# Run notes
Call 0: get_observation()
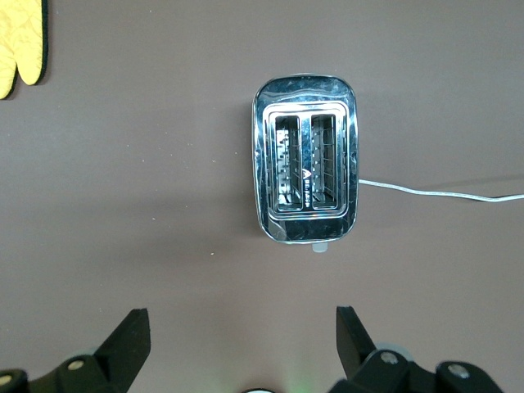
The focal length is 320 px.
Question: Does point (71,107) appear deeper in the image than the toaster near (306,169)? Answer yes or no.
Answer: Yes

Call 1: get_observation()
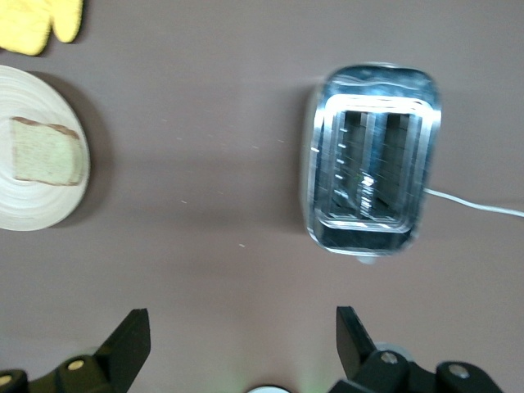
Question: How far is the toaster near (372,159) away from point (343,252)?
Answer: Roughly 13.3 cm

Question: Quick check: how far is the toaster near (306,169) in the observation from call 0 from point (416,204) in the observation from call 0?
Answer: Roughly 32.2 cm

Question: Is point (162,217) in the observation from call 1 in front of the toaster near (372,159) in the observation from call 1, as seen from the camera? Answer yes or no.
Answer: No

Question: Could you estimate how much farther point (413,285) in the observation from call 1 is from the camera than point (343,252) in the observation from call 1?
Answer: Roughly 19.0 cm

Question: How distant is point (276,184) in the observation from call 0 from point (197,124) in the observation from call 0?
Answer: Roughly 25.2 cm

